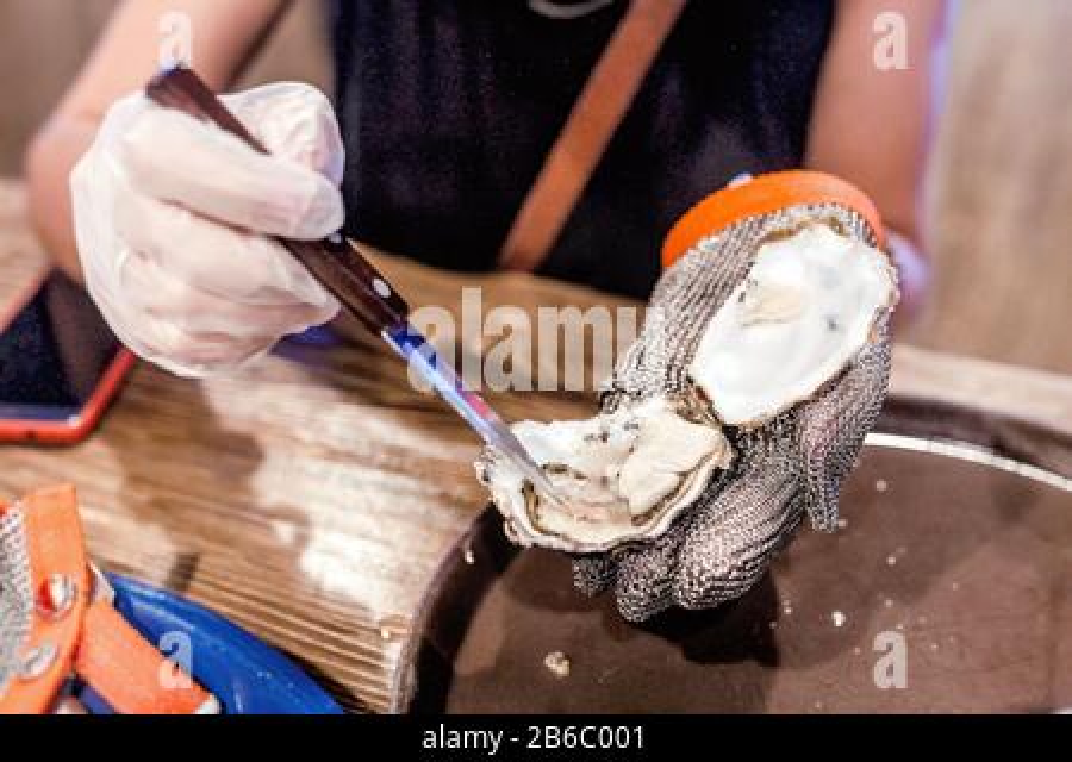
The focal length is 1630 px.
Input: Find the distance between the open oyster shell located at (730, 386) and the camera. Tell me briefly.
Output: I'd say 59.8 cm.
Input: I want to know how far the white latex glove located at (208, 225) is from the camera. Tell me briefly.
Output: Looks like 59.0 cm.
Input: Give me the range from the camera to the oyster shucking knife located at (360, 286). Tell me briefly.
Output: About 56.6 cm.
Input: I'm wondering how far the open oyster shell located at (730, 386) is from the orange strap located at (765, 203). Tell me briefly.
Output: Best guess: 9.3 cm.
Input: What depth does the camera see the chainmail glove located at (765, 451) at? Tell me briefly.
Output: It's roughly 59.0 cm from the lens.
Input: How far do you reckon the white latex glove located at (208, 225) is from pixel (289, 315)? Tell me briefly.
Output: Estimated: 6.0 cm.
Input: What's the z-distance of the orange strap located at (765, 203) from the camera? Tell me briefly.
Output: I'd estimate 65.2 cm.
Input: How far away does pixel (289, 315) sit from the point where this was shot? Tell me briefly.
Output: I'd say 63.6 cm.
